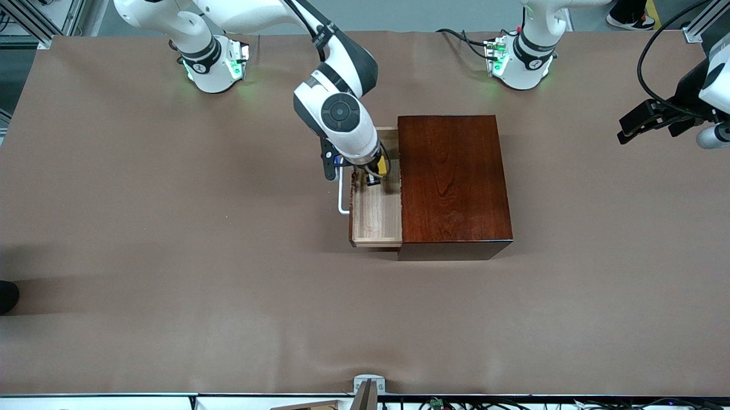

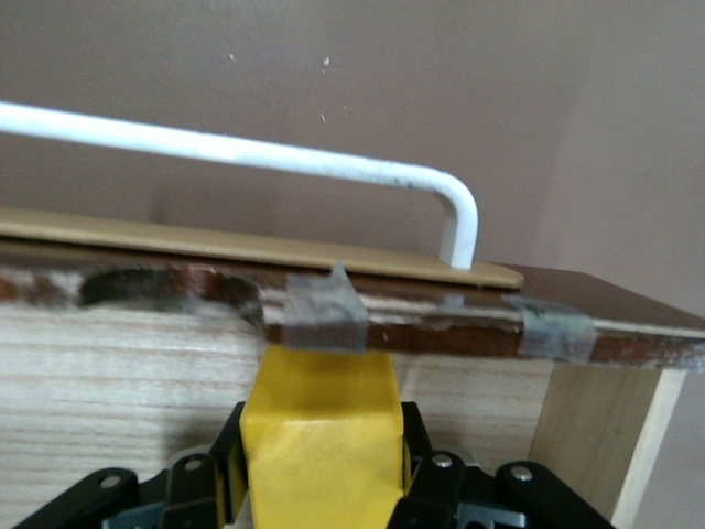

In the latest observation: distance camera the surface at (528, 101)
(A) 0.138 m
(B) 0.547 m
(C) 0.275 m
C
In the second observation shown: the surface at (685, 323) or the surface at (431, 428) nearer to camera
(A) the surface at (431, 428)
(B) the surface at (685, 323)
B
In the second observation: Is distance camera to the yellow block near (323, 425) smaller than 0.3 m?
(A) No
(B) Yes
B
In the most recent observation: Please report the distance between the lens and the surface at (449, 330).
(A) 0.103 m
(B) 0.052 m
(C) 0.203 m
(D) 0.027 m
A
